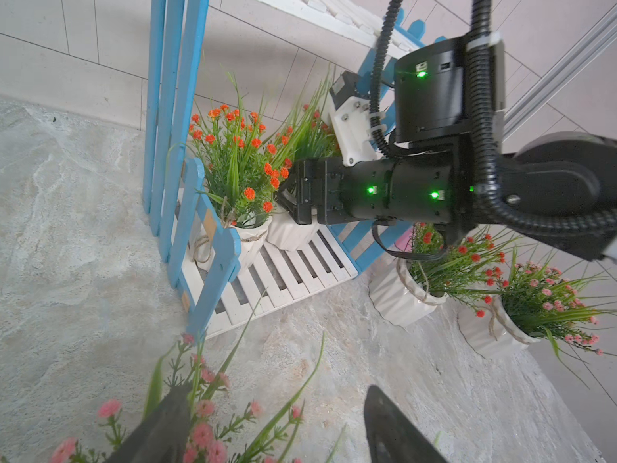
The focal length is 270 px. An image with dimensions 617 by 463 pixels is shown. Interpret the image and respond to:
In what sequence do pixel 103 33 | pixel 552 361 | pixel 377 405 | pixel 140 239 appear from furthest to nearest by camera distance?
pixel 552 361 > pixel 103 33 > pixel 140 239 > pixel 377 405

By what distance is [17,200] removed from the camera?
0.271m

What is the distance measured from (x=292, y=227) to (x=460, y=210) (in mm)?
216

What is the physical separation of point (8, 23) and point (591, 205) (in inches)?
24.04

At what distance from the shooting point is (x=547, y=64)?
2.086 ft

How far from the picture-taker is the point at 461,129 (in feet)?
0.583

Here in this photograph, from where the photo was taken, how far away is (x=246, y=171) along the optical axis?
0.246m

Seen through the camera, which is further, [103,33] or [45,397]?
[103,33]

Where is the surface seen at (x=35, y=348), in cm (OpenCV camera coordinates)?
(-24.4, 9.7, 20.8)

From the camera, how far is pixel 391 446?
0.230 feet

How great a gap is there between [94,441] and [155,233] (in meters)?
0.206

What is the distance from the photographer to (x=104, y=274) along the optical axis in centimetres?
27.1

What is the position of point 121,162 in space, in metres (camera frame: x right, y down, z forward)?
(-0.280, -0.097, 0.371)

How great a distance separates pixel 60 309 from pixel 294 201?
9.96 inches

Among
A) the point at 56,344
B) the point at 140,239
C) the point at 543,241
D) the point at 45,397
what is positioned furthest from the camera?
the point at 140,239

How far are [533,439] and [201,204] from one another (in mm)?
579

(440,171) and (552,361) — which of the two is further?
(552,361)

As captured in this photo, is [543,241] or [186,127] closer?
[543,241]

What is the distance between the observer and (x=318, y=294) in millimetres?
401

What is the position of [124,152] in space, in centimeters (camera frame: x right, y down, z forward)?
(-28.5, -11.3, 38.4)

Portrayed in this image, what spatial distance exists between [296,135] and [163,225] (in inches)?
6.83

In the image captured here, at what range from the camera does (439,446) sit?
34.9cm

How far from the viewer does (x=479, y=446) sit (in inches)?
14.93
